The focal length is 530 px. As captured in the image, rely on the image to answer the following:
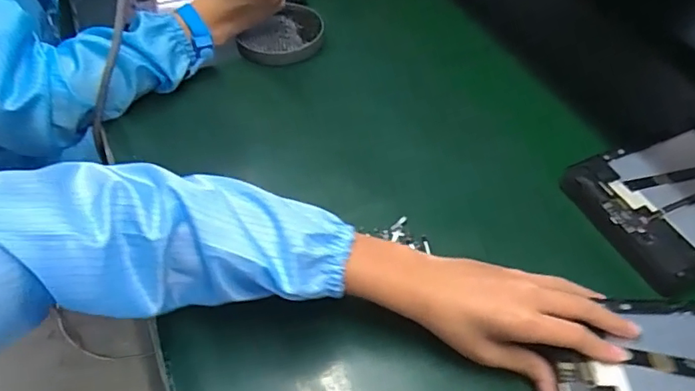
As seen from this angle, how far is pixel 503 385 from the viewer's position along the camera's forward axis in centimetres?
40.3

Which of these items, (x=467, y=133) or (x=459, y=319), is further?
(x=467, y=133)

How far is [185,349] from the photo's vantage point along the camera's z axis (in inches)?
16.81

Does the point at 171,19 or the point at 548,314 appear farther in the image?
the point at 171,19

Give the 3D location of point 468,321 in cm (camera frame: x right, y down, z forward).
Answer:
(8.9, 9.2, 38.1)

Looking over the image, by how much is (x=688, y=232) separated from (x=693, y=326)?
0.356 feet

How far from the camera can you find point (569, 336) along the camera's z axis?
14.44 inches

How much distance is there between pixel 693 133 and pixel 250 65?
53.3 centimetres

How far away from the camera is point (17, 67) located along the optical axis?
549mm

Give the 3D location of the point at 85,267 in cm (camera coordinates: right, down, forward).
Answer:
(-16.0, 4.5, 33.3)

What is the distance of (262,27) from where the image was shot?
0.732 metres

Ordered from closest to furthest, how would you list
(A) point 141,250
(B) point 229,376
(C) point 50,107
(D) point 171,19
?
1. (A) point 141,250
2. (B) point 229,376
3. (C) point 50,107
4. (D) point 171,19

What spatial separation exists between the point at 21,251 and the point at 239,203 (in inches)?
5.59

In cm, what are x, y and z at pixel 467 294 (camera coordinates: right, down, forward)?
(8.9, 7.3, 38.5)

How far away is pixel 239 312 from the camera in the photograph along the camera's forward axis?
44.4cm

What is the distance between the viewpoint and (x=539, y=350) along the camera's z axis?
0.380 m

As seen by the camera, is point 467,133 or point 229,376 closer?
point 229,376

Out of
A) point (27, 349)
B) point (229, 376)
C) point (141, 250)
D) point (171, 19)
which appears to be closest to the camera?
point (141, 250)

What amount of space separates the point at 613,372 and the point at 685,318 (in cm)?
8.9

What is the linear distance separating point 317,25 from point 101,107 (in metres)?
0.286

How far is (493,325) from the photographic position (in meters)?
0.376

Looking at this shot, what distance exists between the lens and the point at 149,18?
24.73 inches

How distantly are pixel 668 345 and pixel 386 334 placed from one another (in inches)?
8.62
